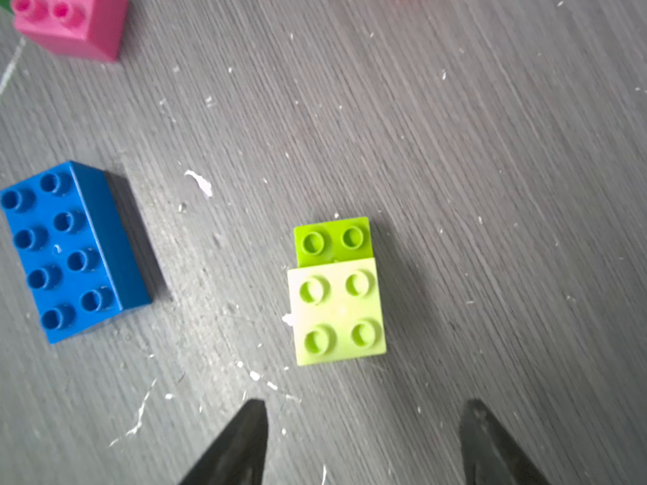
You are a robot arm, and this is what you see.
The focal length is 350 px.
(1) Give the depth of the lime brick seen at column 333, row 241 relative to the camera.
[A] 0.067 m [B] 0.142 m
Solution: B
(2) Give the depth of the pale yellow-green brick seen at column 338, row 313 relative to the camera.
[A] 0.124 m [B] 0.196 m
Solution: A
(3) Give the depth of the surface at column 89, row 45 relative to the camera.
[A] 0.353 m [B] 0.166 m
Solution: B
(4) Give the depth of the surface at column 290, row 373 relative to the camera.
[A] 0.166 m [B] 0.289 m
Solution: A
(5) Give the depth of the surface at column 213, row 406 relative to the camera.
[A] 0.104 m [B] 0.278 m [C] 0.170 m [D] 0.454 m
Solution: C
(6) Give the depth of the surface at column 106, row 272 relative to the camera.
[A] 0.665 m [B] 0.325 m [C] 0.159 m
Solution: C
